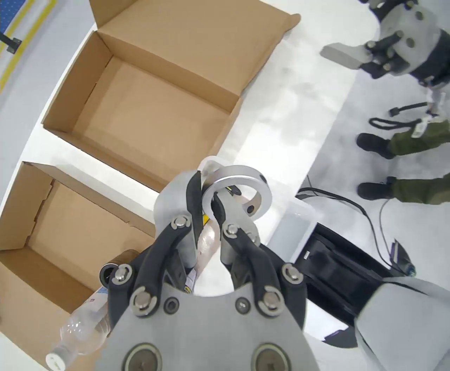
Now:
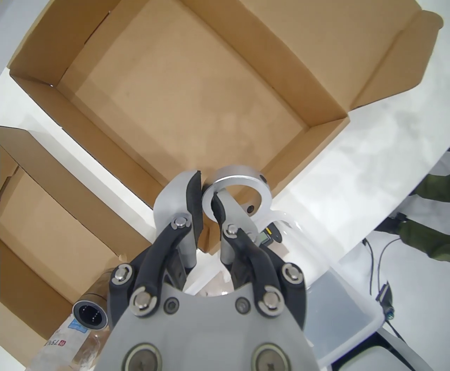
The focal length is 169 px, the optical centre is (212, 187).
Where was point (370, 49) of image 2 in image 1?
[246, 57]
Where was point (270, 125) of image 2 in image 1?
[208, 120]
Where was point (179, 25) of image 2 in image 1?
[139, 80]
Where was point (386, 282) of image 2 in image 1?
[394, 240]
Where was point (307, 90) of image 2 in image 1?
[215, 91]
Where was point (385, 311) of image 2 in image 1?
[404, 268]
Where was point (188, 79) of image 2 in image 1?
[151, 108]
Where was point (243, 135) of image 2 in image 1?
[193, 131]
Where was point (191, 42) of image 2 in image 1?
[148, 87]
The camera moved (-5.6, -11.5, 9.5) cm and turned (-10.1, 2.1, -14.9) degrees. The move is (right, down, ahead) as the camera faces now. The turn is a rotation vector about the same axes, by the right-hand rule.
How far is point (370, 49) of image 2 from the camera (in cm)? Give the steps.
Match in image 1: (246, 57)
Lens distortion: too large to triangulate
Depth by eye ≈ 16.8 cm
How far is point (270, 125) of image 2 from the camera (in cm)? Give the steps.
Match in image 1: (208, 120)
Lens distortion: small
With the camera's turn undone = (208, 120) rotated by (10.1, -2.1, 14.9) degrees = (224, 83)
Parallax in x = 224 - 270 = -46 px
Pixels from centre = 224 - 212 = 12 px
Depth = (focal length * move right - pixels from centre * move ahead) / parallax = (169 * (-5.6) - 12 * 9.5) / (-46) = (-946.4 - 114) / (-46) = -1060.4 / (-46) = 23.1 cm
